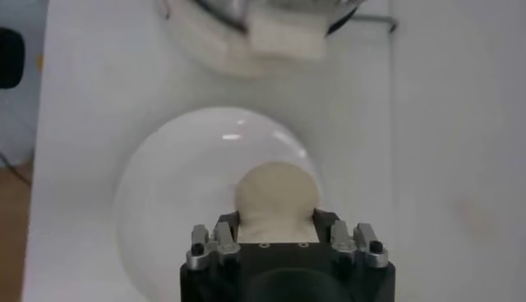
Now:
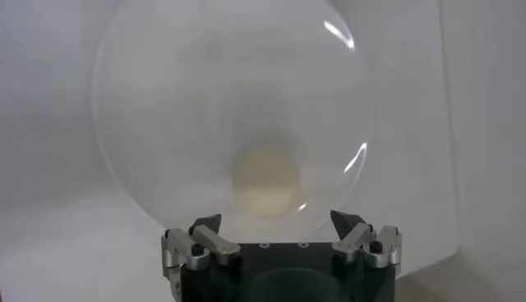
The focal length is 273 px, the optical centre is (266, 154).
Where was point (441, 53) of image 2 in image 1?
[390, 167]
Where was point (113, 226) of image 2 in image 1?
[103, 288]
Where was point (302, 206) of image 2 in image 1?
hidden
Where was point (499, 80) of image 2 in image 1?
[426, 201]
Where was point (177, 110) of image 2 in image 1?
[167, 204]
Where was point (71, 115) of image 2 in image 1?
[90, 203]
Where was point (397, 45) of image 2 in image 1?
[351, 160]
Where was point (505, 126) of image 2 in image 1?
[429, 239]
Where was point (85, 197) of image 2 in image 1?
[87, 264]
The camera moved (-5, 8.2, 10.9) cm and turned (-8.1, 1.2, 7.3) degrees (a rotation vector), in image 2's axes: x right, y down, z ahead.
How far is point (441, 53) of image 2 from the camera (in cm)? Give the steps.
Match in image 1: (390, 167)
Lens distortion: small
With the camera's turn undone = (390, 167) rotated by (8.1, -1.2, -7.3) degrees = (382, 113)
Parallax in y = 113 − 53 = 60 px
Pixels from centre = 113 − 154 = -41 px
Depth = (focal length × move down − pixels from centre × move ahead) / parallax = (273 × 8.2 − (-41) × 10.9) / 60 = (2238.6 − (-446.9)) / 60 = 2685.5 / 60 = 44.8 cm
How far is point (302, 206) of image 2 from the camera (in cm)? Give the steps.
Match in image 1: hidden, so can't triangulate
Depth by eye ≈ 34.6 cm
